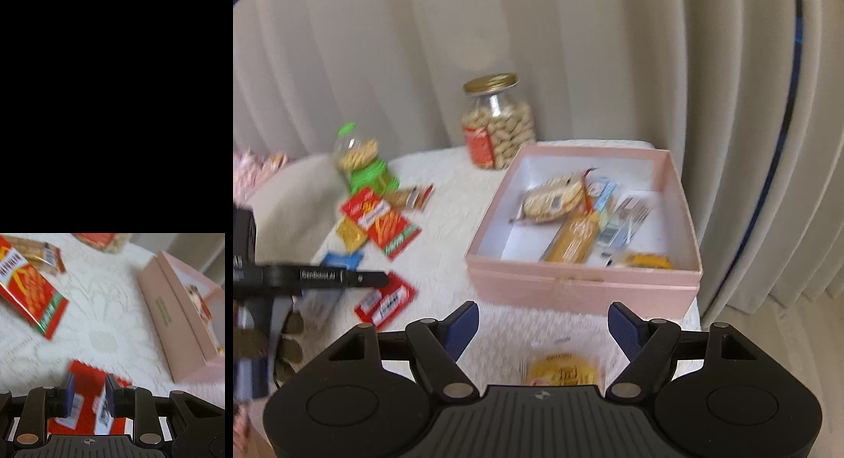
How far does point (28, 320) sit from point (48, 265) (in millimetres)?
74

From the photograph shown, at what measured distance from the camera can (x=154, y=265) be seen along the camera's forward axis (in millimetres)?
311

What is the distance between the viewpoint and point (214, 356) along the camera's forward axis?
0.210 metres

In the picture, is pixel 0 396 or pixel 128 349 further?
pixel 128 349

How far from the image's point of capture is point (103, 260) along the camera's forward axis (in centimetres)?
32.2

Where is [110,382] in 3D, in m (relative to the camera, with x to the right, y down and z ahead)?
(-0.001, 0.024, 0.131)

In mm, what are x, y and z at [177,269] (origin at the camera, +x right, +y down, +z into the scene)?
(118, -132, 344)

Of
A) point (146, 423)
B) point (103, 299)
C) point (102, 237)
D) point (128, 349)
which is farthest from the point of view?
point (102, 237)

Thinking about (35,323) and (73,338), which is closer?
(35,323)

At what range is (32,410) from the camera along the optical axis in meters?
0.079

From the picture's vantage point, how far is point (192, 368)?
232 millimetres

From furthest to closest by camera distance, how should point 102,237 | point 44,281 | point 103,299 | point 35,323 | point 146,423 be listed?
point 102,237, point 103,299, point 44,281, point 35,323, point 146,423

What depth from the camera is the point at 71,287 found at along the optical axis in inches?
9.73

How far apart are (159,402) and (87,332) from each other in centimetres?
13.9

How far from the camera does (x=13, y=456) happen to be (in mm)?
53

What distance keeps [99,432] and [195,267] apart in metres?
0.498

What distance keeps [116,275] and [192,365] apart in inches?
7.11

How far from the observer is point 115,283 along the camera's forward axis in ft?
0.993

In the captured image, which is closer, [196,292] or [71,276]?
[71,276]

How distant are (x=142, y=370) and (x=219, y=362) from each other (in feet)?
0.310

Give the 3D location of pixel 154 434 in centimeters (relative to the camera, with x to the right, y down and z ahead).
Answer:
(1.5, 3.1, 6.8)

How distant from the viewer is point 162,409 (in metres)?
0.097

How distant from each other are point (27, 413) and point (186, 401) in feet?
0.229
